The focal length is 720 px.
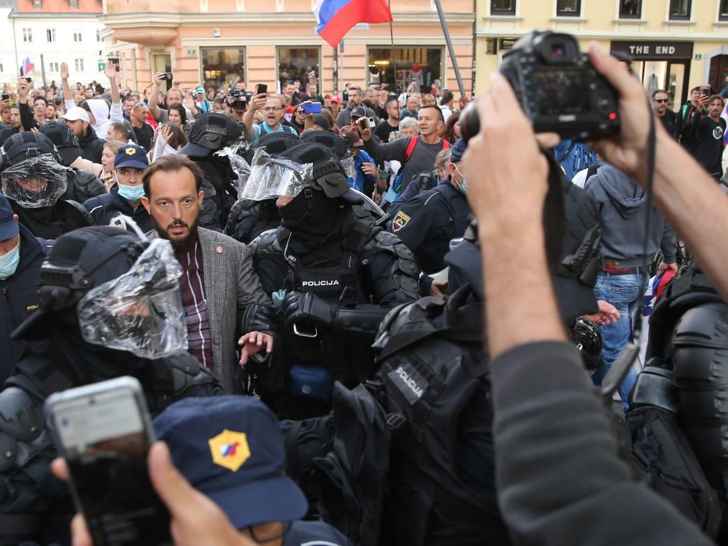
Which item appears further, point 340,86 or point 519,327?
point 340,86

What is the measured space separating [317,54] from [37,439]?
83.6 feet

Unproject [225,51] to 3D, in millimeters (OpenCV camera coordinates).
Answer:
(-4978, -7985, 25559)

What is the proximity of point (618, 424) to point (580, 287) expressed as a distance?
41cm

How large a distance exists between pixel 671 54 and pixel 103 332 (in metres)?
29.1

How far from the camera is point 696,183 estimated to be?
1.44 meters

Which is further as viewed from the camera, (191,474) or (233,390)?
(233,390)

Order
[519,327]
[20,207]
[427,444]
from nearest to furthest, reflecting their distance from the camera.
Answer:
[519,327] < [427,444] < [20,207]

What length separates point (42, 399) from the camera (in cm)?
210

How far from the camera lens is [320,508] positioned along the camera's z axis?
104 inches

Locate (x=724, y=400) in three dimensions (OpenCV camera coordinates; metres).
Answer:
(1.22, 0.43, 2.54)

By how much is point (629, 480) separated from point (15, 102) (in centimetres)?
1414

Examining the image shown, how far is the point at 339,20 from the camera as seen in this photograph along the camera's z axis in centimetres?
806

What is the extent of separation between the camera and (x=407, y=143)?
7.88 metres

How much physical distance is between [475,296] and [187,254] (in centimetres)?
192

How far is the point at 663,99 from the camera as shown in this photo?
10.5 metres

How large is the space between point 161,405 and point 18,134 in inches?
194

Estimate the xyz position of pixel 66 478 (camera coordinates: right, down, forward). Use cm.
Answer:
(-48, 33, 113)

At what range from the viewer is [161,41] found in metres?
25.1

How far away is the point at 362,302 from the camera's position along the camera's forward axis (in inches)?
151

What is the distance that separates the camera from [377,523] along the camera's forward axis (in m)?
2.29

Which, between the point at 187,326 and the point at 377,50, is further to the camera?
the point at 377,50

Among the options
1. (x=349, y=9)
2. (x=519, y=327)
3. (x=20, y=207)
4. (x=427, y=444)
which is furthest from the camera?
(x=349, y=9)
